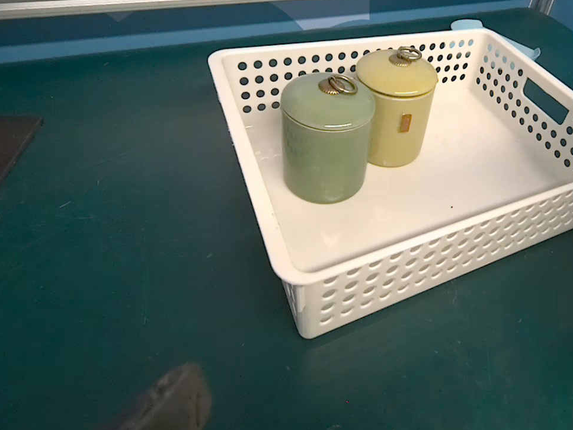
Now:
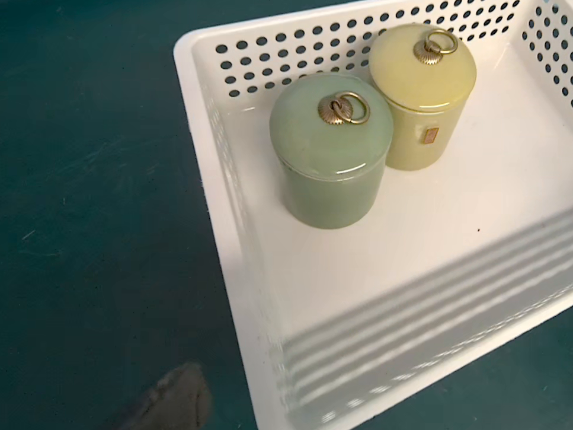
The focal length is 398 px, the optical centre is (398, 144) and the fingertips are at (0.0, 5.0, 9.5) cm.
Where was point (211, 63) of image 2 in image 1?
[234, 77]
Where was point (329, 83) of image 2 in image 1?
[326, 76]
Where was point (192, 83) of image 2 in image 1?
[223, 82]
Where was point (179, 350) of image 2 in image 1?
[188, 289]
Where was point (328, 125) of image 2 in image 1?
[326, 94]
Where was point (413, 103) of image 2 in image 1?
[390, 90]
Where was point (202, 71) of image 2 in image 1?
[226, 79]
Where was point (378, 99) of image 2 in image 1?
[363, 87]
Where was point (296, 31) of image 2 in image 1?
[299, 57]
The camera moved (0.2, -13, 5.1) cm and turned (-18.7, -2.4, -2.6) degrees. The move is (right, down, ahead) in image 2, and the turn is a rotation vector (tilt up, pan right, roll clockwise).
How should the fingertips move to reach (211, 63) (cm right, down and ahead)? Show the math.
Match in image 1: (234, 77)
Lens distortion: small
Without the rotation = (234, 77) rotated by (18.7, 2.4, 2.6) degrees = (241, -76)
Parallax in y = -76 - 63 = -139 px
Pixels from centre = -76 - 144 = -220 px
Depth = (focal length * move down - pixels from centre * move ahead) / parallax = (398 * (-13) - (-220) * 5.1) / (-139) = (-5174 - (-1122)) / (-139) = -4052 / (-139) = 29.2 cm
Right of the camera: about -13.6 cm
Down from the camera: about -5.5 cm
Offset = (right, down, depth) - fingertips = (-13.6, -5.5, 29.2) - (0.0, 5.0, 9.5) = (-13.6, -10.5, 19.7) cm
Would closing now pinch that exact spot? no
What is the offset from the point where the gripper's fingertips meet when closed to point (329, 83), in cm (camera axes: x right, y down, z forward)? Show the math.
Match in image 1: (326, 76)
Lens distortion: small
Without the rotation = (326, 76) rotated by (18.7, 2.4, 2.6) degrees = (342, -73)
Parallax in y = -73 - 83 = -156 px
Pixels from centre = -73 - 144 = -217 px
Depth = (focal length * move down - pixels from centre * move ahead) / parallax = (398 * (-13) - (-217) * 5.1) / (-156) = (-5174 - (-1106.7)) / (-156) = -4067.3 / (-156) = 26.1 cm
Right of the camera: about -4.5 cm
Down from the camera: about -3.7 cm
Offset = (right, down, depth) - fingertips = (-4.5, -3.7, 26.1) - (0.0, 5.0, 9.5) = (-4.5, -8.7, 16.6) cm
Would closing now pinch that exact spot? no
